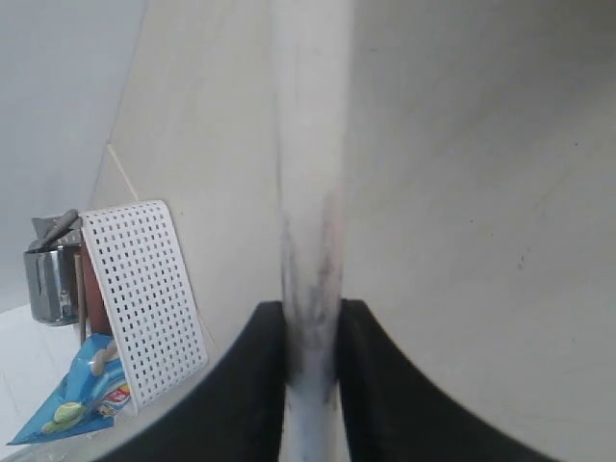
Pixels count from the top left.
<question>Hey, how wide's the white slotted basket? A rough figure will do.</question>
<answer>approx. 0.09 metres</answer>
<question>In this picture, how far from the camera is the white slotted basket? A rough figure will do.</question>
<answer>approx. 0.48 metres</answer>
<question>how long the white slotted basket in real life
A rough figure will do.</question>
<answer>approx. 0.19 metres</answer>
